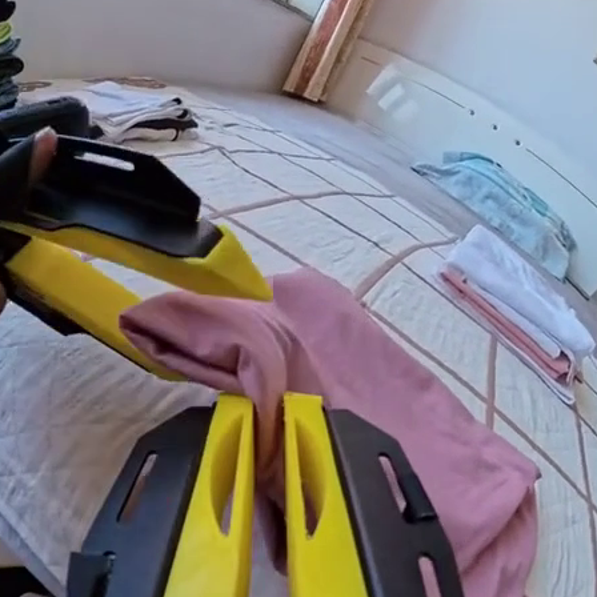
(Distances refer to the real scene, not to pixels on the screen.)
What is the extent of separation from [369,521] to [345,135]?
1.913 meters

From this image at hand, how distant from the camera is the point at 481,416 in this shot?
0.376 meters

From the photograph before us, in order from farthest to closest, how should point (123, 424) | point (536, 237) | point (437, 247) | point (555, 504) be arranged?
point (536, 237) > point (437, 247) > point (555, 504) > point (123, 424)

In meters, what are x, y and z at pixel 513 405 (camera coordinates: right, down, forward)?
(0.285, 0.119, 0.434)

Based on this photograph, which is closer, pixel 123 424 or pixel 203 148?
pixel 123 424

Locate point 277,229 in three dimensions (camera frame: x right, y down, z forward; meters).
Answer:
(-0.027, -0.096, 0.531)

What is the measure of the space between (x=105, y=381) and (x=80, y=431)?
0.121 feet

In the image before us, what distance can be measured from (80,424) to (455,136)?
254.1cm

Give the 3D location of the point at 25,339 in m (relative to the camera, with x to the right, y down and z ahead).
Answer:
(-0.201, 0.014, 0.236)

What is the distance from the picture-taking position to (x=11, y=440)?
0.199 m

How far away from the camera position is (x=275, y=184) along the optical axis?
0.702 metres

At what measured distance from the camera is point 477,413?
37.6 cm

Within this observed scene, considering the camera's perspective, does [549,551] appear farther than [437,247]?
No

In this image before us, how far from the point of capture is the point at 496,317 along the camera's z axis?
585 millimetres

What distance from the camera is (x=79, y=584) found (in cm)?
4.9

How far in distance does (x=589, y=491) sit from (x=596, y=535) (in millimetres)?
76

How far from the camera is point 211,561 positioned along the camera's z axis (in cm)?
5.8

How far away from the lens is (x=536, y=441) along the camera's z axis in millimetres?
394

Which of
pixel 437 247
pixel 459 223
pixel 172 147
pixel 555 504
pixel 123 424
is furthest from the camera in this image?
pixel 459 223

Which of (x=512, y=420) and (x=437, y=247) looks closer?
(x=512, y=420)

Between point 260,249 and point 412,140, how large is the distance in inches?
88.23

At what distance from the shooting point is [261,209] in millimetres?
569

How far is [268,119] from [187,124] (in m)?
0.676
